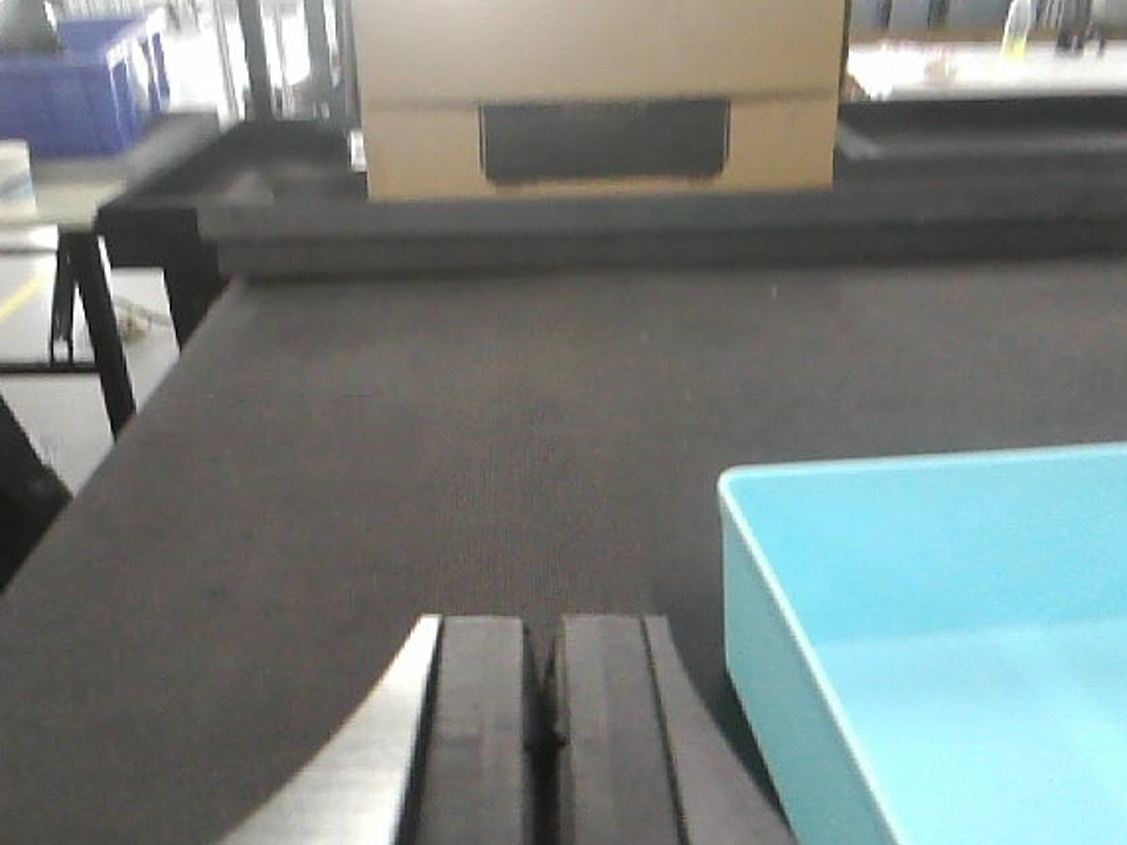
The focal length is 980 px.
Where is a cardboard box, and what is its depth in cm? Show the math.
Location: (468, 56)
Endpoints: (360, 85), (837, 85)
Size in pixels = 837 − 360 = 477 px
True size ≈ 44.9 cm
Depth = focal length × true size ÷ size in pixels = 980 × 44.9 ÷ 477 = 92.2 cm
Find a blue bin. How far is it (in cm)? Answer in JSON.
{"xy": [950, 624], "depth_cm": 49.4}
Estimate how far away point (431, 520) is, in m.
0.607
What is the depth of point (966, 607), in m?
0.491
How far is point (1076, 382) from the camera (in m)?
0.745
